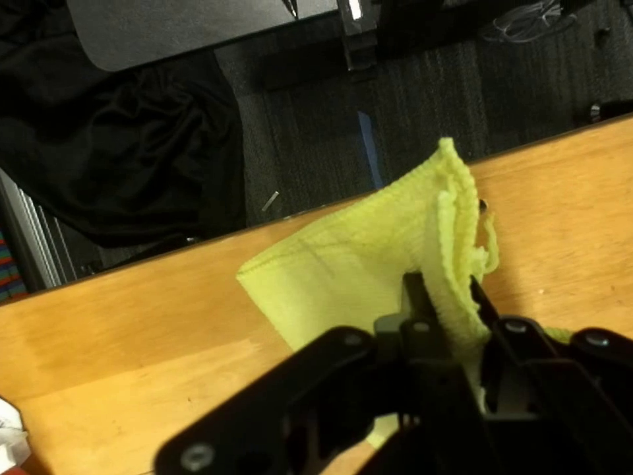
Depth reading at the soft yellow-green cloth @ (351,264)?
19.6 centimeters
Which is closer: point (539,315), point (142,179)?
point (539,315)
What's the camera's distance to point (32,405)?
35.0 centimeters
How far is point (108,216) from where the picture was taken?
115.8 centimeters
